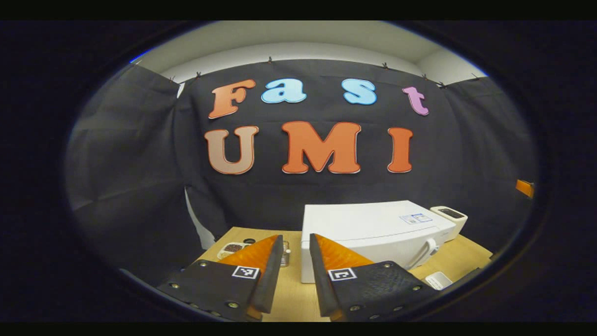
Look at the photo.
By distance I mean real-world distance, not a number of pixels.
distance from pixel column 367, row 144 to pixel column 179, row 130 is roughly one hundred eighteen centimetres
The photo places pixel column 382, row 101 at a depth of seventy-one centimetres.
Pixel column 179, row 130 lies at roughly eighty-four centimetres from the camera.
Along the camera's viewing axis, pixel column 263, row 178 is seventy-six centimetres out.
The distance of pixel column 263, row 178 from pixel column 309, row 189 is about twenty-three centimetres.
